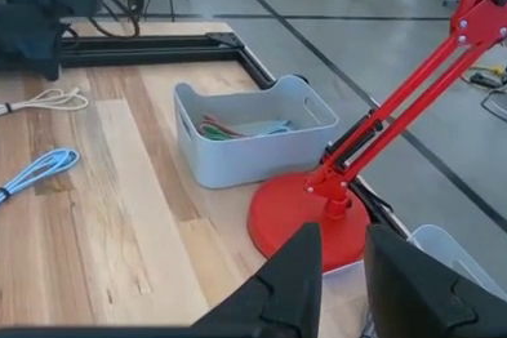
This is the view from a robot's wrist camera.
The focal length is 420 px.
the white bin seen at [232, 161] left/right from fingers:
left: 3.8 in
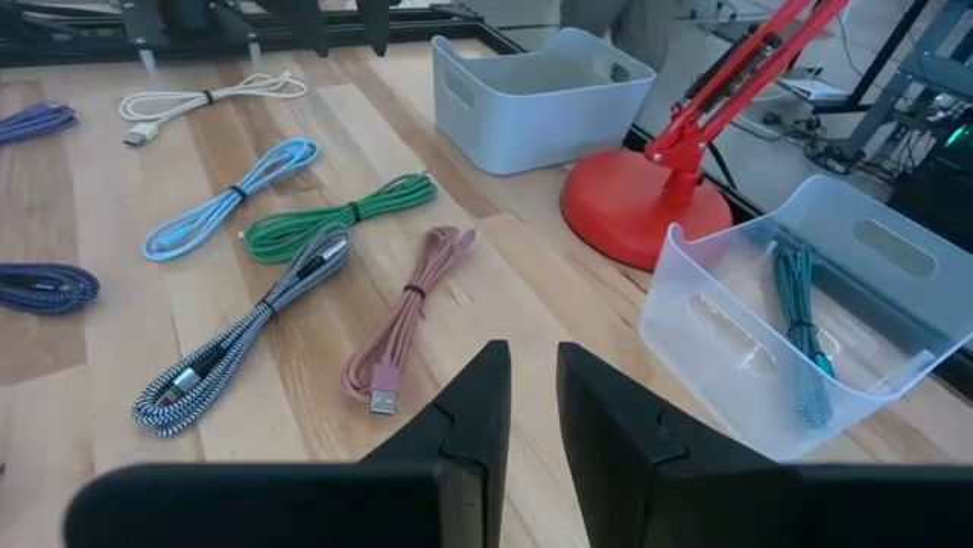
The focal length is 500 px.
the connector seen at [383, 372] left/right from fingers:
left: 2.6 in
